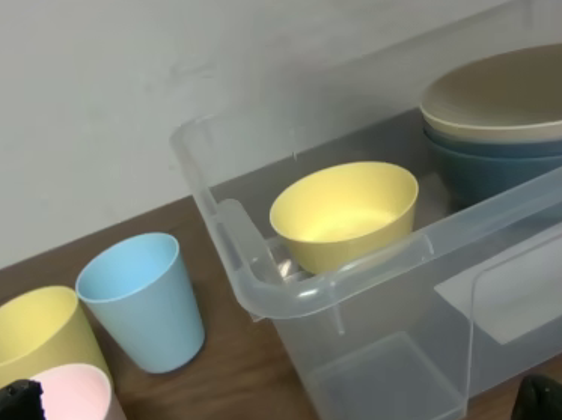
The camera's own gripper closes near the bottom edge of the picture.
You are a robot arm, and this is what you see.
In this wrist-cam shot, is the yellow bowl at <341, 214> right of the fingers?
Yes.
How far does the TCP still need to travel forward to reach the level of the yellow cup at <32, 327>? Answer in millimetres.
Approximately 210 millimetres.
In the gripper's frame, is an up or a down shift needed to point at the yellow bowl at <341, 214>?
Down.
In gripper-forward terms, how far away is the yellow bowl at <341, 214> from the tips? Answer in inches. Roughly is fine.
Approximately 13 inches.
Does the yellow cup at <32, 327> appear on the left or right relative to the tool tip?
Left.
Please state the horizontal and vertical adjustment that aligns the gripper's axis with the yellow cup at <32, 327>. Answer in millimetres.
Left: 169 millimetres, then down: 143 millimetres.
